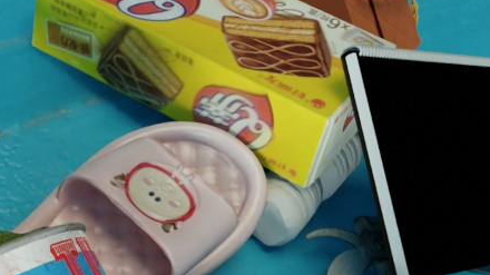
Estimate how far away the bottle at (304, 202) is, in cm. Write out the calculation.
Edge pixels: (358, 135), (263, 245)
Physical size ~ 10.2 cm
Apparent size = sqrt((358 - 263)**2 + (245 - 135)**2) = 145 px
Focal length ~ 1020 px
Depth = focal length * physical size / apparent size = 1020 * 10.2 / 145 = 71.8 cm
